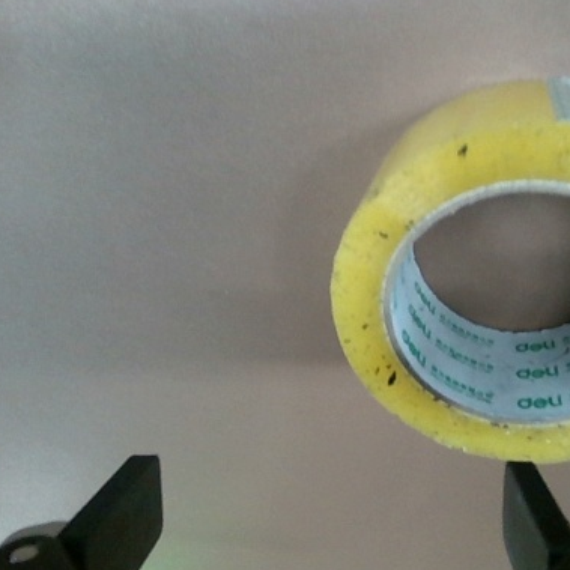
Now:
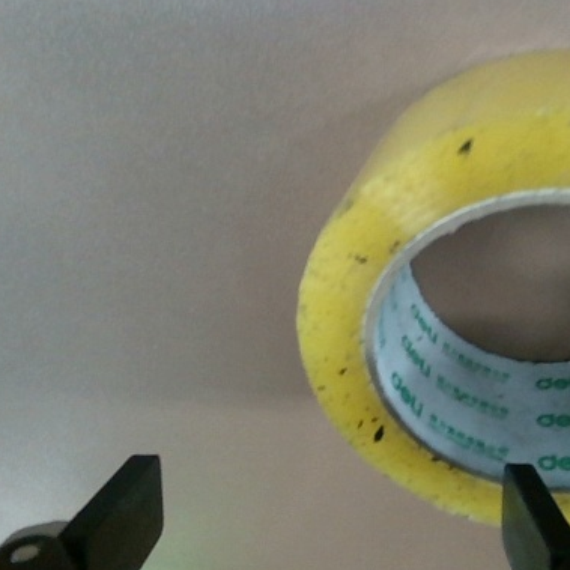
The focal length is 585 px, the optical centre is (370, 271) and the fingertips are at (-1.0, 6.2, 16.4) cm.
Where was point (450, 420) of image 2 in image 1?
[447, 371]
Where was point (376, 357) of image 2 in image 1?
[391, 315]
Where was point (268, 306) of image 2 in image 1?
[294, 286]
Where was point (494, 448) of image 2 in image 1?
[482, 393]
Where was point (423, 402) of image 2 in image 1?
[426, 355]
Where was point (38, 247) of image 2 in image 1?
[94, 240]
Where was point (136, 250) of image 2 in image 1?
[181, 241]
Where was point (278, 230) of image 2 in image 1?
[306, 221]
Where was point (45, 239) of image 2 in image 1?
[102, 233]
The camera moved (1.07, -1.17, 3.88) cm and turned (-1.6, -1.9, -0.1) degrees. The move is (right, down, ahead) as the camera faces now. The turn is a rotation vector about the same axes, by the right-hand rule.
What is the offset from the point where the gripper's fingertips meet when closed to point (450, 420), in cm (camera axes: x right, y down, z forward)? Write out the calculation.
Same point in image 1: (447, 371)
Lens distortion: small
With the camera's turn undone = (447, 371) rotated by (1.6, 1.9, 0.1) degrees = (466, 355)
Shift in y = 355 - 420 = -65 px
Pixels from centre = 355 - 271 = 84 px
Depth = (focal length · move down - pixels from centre · move ahead) / shift = (585 · (-1.17) - 84 · 3.88) / (-65) = (-684.45 - 325.92) / (-65) = -1010.37 / (-65) = 15.5 cm
Right of the camera = (x - centre x) · depth / focal length = (450 - 370) · 15.5 / 585 = 2.1 cm
Down from the camera = (y - centre y) · depth / focal length = (420 - 271) · 15.5 / 585 = 3.9 cm
From the fingertips = (right, down, depth) - fingertips = (2.1, 3.9, 15.5) - (-1.0, 6.2, 16.4) = (3.1, -2.3, -0.9) cm
Between the fingers? no
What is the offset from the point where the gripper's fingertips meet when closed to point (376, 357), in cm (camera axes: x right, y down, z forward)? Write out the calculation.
Same point in image 1: (391, 315)
Lens distortion: small
With the camera's turn undone = (391, 315) rotated by (1.6, 1.9, 0.1) degrees = (410, 299)
Shift in y = 299 - 357 = -58 px
Pixels from centre = 299 - 271 = 28 px
Depth = (focal length · move down - pixels from centre · move ahead) / shift = (585 · (-1.17) - 28 · 3.88) / (-58) = (-684.45 - 108.64) / (-58) = -793.09 / (-58) = 13.7 cm
Right of the camera = (x - centre x) · depth / focal length = (376 - 370) · 13.7 / 585 = 0.1 cm
Down from the camera = (y - centre y) · depth / focal length = (357 - 271) · 13.7 / 585 = 2.0 cm
From the fingertips = (right, down, depth) - fingertips = (0.1, 2.0, 13.7) - (-1.0, 6.2, 16.4) = (1.1, -4.2, -2.7) cm
Between the fingers? no
